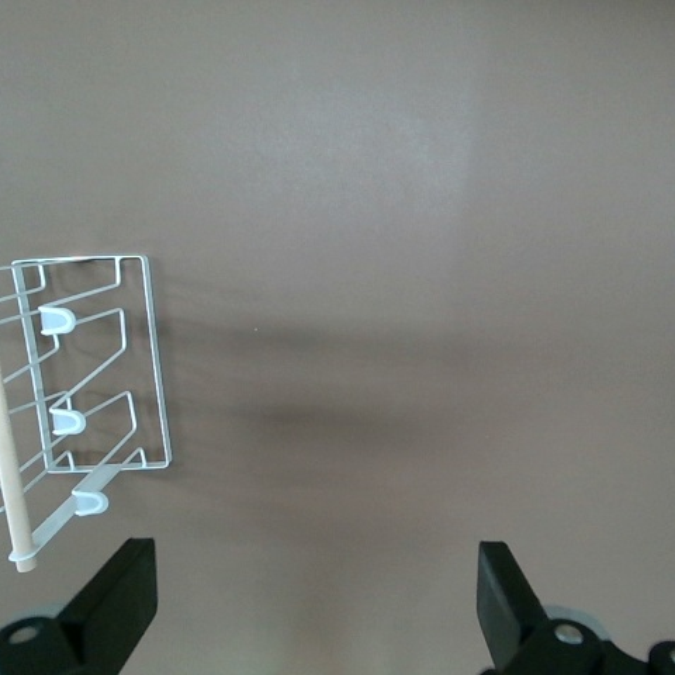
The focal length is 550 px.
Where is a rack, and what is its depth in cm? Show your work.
Pixel: (99, 407)
Endpoints: (20, 260), (53, 536)
Size in the image = √((53 − 20)² + (536 − 260)²) = 278 px
True size ≈ 26.6 cm
Depth = focal length × true size ÷ size in the image = 550 × 26.6 ÷ 278 = 52.6 cm
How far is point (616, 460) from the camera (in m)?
0.602
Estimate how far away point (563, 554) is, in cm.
62.8
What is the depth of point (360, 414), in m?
0.586
